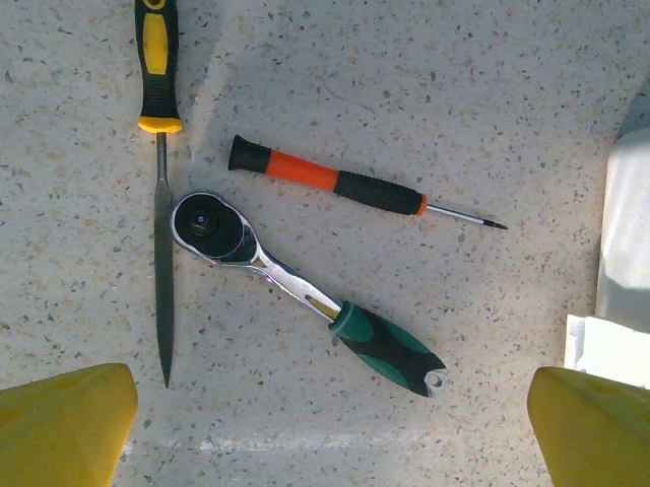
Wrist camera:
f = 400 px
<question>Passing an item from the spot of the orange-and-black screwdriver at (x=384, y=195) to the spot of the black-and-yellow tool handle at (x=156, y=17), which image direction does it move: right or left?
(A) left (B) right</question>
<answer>(A) left</answer>
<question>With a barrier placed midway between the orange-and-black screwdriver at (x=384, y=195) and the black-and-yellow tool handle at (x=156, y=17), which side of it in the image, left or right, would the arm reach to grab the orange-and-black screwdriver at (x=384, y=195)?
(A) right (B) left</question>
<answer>(A) right</answer>
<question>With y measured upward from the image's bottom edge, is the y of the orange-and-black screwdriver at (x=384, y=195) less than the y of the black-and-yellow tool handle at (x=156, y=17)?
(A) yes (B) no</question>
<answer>(A) yes</answer>
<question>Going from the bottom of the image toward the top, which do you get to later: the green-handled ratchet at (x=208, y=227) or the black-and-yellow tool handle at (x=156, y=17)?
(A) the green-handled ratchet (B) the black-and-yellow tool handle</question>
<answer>(B) the black-and-yellow tool handle</answer>
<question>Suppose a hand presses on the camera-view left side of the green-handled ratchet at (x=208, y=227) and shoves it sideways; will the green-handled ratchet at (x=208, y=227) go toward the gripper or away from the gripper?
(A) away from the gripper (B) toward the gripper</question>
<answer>(B) toward the gripper</answer>
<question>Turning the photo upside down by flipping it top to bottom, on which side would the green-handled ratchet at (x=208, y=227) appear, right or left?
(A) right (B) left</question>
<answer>(B) left</answer>
